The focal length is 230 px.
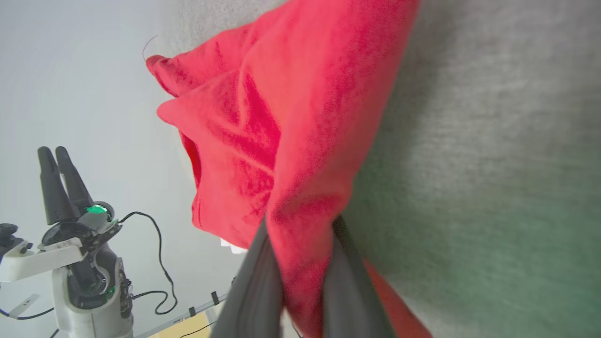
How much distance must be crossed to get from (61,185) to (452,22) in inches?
14.28

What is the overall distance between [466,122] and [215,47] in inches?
6.25

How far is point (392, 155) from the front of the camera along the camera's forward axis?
0.286ft

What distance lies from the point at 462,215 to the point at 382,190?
1.15 inches

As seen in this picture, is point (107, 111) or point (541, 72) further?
point (107, 111)

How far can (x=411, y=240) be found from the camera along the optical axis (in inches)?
3.61

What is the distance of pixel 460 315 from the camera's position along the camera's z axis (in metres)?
0.08

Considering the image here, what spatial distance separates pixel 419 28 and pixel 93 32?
0.94m

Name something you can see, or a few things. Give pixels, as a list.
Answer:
- red garment (281,117)

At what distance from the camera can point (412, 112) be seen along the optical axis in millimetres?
76

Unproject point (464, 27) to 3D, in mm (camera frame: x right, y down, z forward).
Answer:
(43, -36, 59)

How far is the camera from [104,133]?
0.65 m

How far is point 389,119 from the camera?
8.4cm

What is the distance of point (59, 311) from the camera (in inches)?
9.74

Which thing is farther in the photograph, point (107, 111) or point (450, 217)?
point (107, 111)

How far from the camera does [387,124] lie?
0.09 m

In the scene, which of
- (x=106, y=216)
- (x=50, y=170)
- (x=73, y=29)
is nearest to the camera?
(x=50, y=170)

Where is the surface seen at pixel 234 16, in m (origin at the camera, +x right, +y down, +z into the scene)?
(-0.043, -0.097, 0.148)
